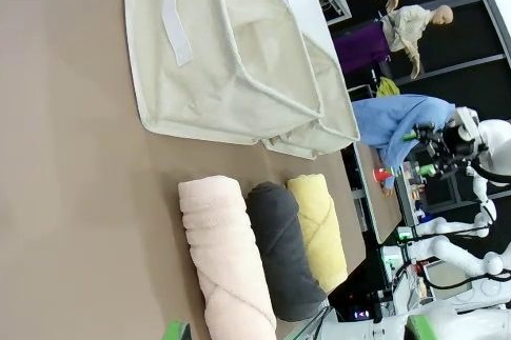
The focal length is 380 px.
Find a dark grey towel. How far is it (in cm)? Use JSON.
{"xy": [297, 295], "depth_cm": 53.9}
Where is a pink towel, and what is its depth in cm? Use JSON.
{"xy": [220, 236], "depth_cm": 40.3}
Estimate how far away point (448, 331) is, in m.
0.88
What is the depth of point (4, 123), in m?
0.24
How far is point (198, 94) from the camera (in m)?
0.38
